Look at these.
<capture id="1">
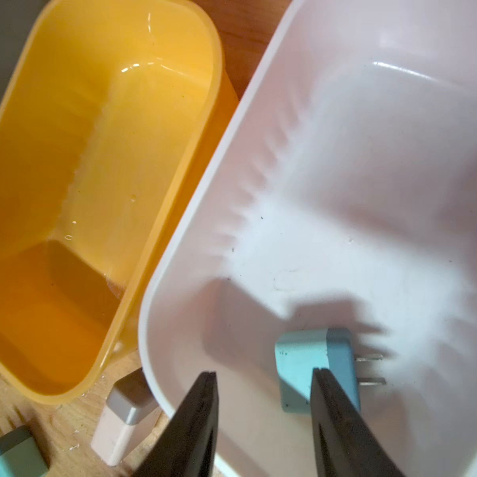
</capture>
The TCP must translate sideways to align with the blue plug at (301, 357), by 21 mm to the right.
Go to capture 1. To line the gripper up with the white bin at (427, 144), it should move 102 mm to the right and 58 mm up.
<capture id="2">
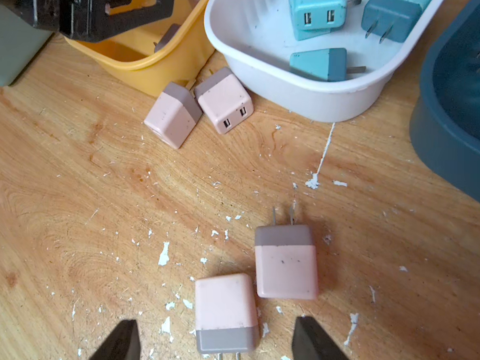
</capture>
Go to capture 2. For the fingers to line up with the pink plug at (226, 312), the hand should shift 7 mm to the right.
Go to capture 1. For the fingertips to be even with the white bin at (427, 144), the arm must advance 112 mm.
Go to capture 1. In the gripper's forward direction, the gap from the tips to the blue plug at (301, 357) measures 46 mm.
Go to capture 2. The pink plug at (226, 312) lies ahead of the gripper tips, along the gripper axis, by 66 mm.
